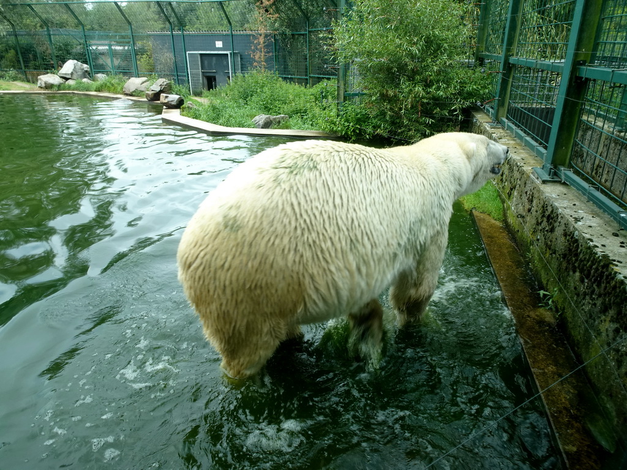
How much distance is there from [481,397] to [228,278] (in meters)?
1.68

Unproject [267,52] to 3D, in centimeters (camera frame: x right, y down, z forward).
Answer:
(-167, -662, 1569)

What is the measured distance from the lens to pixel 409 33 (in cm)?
719

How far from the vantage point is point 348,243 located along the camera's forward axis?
7.32 feet

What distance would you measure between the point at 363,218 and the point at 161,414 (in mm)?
1605

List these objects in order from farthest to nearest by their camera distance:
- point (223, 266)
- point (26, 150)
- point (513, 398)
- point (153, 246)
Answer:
1. point (26, 150)
2. point (153, 246)
3. point (513, 398)
4. point (223, 266)

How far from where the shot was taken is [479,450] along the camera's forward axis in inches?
87.7

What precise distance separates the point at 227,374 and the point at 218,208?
3.10ft

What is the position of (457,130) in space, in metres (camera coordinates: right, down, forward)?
(2.64, -1.92, 7.93)

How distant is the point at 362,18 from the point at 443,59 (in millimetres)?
2660

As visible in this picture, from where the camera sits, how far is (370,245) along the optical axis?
232 cm

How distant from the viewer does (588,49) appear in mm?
3492

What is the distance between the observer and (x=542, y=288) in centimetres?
342

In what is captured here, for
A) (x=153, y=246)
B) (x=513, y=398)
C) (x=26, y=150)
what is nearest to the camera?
(x=513, y=398)

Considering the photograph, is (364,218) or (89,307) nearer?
(364,218)

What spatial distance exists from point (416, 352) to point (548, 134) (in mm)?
3768

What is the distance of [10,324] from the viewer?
321 centimetres

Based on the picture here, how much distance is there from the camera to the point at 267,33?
50.4 feet

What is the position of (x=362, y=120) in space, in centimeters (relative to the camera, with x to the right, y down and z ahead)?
(97, -229, 868)

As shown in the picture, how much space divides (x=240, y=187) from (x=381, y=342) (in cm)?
157

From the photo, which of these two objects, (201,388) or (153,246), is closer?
(201,388)

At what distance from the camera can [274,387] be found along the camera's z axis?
2689 millimetres
